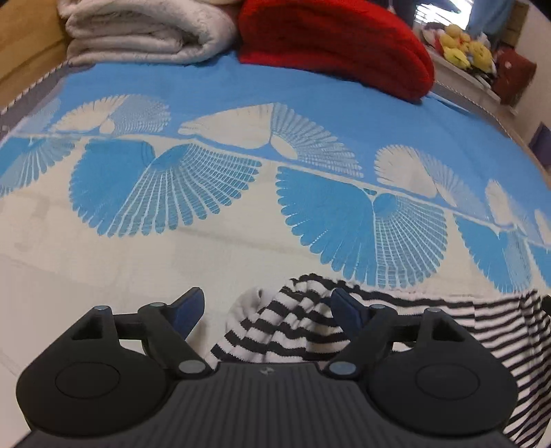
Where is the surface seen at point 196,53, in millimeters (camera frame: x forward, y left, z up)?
(486, 171, 417)

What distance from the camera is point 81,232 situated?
22.5cm

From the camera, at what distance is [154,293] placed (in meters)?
0.206

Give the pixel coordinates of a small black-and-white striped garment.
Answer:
[494, 328]

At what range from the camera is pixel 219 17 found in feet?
1.479

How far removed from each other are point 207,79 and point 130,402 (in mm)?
557

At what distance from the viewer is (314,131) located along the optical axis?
392 mm

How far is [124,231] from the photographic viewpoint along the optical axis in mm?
236

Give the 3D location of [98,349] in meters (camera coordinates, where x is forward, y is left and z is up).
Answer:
(0.058, 0.051, -0.035)

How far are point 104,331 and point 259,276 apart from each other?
6.70 inches

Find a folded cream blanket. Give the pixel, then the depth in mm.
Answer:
[144,31], 451 mm

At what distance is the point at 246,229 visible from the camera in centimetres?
26.2

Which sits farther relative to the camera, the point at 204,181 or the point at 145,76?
the point at 145,76

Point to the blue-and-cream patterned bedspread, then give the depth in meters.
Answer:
(240, 224), 0.264 meters

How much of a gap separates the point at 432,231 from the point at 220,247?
28.6 centimetres

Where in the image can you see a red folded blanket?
(334,45)

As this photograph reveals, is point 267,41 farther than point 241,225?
Yes

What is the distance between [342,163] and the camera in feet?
1.170

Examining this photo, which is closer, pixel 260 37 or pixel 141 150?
pixel 141 150

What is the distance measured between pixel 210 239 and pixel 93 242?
128 millimetres

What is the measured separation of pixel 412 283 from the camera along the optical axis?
25.7 cm
